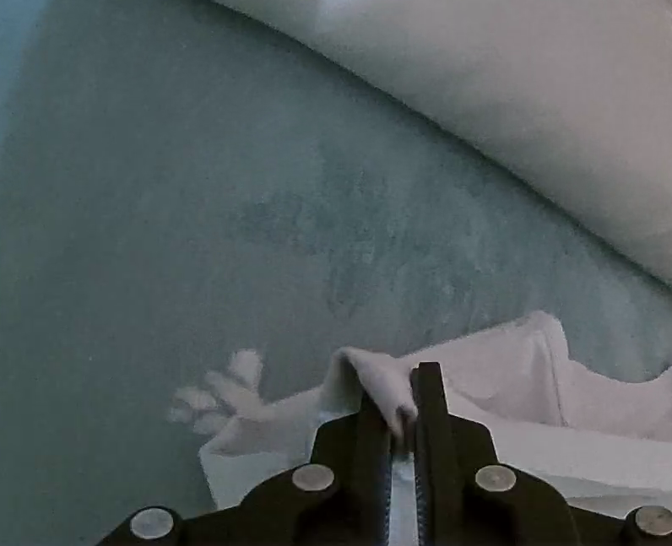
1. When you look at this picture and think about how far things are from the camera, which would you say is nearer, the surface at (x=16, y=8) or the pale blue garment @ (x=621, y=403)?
The surface at (x=16, y=8) is closer to the camera.
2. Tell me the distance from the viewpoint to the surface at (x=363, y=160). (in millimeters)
It's about 190 mm away.
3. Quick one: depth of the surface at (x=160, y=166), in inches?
Maybe 5.8 in.
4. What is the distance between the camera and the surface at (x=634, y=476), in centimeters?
It's roughly 18.0 cm from the lens.
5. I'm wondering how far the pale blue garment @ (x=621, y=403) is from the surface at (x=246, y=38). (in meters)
approx 0.229 m
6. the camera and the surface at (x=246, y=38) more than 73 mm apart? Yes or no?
Yes.
